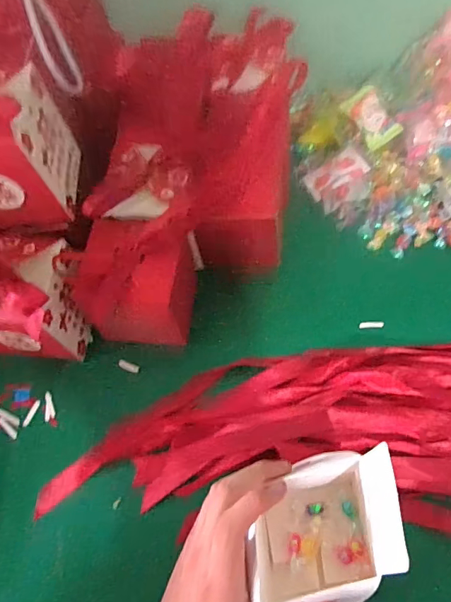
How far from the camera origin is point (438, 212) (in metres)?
0.50

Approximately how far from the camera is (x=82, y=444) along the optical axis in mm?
435

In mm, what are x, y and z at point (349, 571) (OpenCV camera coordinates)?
(98, 216, 325)

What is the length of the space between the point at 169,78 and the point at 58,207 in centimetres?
19.8

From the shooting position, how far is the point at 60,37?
0.47m

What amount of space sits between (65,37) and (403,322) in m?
0.42

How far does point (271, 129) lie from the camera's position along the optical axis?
0.47 metres

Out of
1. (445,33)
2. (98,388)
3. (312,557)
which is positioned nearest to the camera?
(312,557)

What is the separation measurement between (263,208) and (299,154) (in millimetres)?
135

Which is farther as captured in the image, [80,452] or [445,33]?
[445,33]

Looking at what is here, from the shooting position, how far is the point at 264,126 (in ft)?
1.51

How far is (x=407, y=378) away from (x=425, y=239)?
17.8cm

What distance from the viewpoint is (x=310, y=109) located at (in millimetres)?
600

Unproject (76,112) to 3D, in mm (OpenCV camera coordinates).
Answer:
(-133, -170, 487)

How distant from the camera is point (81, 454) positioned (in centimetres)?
43.0

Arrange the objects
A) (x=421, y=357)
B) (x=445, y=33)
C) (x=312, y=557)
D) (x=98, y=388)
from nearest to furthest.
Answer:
(x=312, y=557) < (x=421, y=357) < (x=98, y=388) < (x=445, y=33)

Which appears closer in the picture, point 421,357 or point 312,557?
point 312,557

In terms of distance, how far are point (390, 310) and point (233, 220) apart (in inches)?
7.86

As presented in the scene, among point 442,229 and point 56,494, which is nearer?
point 56,494

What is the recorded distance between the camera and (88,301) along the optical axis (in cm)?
45.7

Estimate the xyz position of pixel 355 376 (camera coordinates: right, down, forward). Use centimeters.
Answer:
(12.0, 7.0, 39.9)

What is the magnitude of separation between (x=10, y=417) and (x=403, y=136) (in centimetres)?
50.5

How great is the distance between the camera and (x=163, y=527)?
0.38 metres
